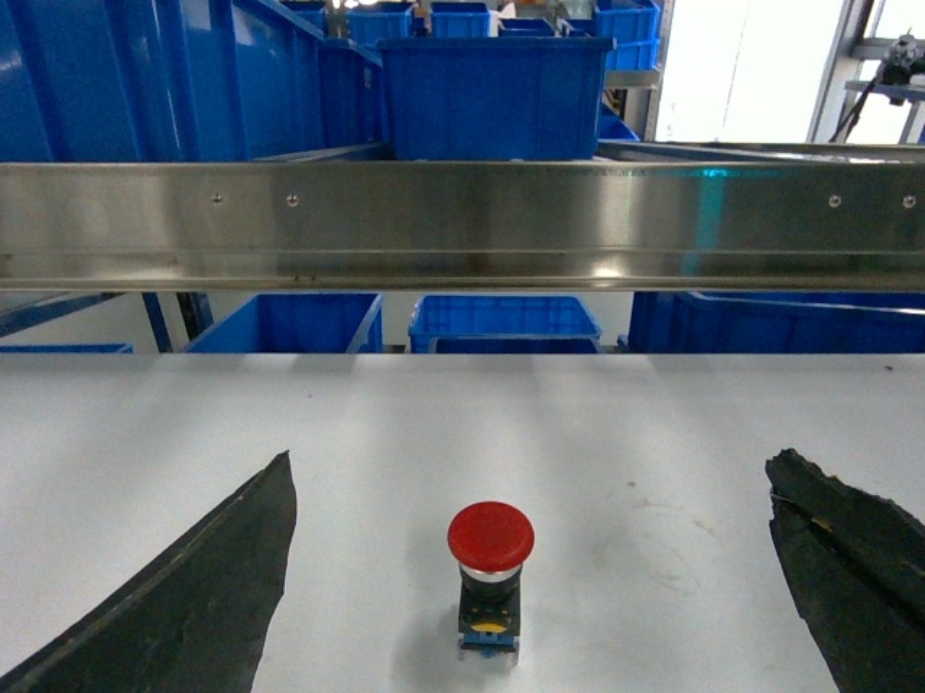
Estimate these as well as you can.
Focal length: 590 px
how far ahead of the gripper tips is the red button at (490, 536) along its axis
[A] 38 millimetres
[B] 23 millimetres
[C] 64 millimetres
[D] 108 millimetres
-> D
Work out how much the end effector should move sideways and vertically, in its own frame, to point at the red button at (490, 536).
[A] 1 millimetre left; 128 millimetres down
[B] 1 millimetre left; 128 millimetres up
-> A
